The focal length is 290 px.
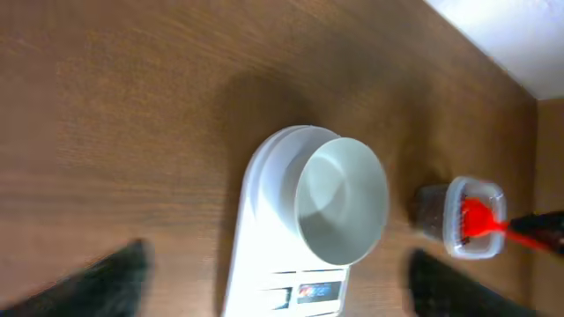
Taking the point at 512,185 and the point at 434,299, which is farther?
the point at 512,185

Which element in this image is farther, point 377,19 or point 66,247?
point 377,19

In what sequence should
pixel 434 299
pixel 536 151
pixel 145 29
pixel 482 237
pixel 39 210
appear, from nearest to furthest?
pixel 434 299, pixel 39 210, pixel 145 29, pixel 482 237, pixel 536 151

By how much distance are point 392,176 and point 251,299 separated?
27.9cm

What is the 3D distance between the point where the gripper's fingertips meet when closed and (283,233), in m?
0.207

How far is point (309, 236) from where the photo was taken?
0.294 m

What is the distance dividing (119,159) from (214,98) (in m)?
0.106

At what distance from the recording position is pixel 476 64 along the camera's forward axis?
61.6 cm

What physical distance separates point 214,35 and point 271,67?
7.1cm

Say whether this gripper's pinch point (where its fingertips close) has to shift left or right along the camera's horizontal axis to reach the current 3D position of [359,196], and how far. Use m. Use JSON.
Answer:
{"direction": "right", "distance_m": 0.087}

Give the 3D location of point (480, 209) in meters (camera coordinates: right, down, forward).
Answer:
(0.315, 0.080, 0.450)

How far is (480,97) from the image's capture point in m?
0.620

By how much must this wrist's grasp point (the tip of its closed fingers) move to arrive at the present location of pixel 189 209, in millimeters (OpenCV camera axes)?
(-89, 14, 180)

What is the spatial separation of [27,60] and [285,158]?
0.222m

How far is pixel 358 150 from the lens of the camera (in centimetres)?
29.0

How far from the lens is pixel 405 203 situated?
0.459 metres

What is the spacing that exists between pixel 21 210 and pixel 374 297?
0.417m

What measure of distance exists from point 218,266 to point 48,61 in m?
0.229

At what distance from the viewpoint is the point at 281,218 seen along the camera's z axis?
274 mm

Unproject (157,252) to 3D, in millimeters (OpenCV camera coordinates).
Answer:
(-114, 85, 258)

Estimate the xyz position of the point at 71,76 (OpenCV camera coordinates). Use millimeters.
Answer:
(-170, -67, 228)

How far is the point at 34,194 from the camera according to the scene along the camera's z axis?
0.213 meters

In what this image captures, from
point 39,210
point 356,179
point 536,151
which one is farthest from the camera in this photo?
point 536,151

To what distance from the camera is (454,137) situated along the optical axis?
1.809 ft

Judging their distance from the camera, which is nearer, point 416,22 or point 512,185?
point 416,22

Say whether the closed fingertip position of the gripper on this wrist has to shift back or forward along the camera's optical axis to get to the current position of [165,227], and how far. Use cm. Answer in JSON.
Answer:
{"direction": "forward", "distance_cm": 16.7}

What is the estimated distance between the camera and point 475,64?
24.14 inches
